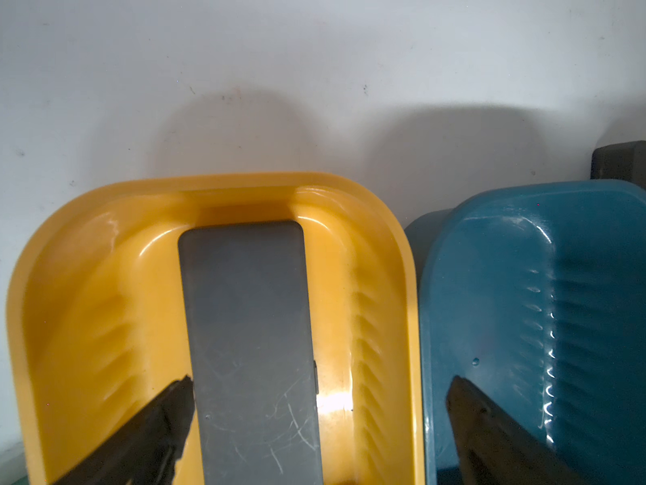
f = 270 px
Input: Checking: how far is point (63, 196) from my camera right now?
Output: 15.4cm.
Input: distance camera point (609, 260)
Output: 17.9cm.
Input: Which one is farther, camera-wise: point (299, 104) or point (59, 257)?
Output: Point (299, 104).
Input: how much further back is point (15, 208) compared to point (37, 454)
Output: 4.6cm.
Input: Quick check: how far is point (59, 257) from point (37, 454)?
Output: 7.1cm.
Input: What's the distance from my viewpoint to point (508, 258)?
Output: 21.0cm.
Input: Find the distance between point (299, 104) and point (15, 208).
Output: 17.2cm.
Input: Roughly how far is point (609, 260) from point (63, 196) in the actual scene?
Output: 33.9cm.
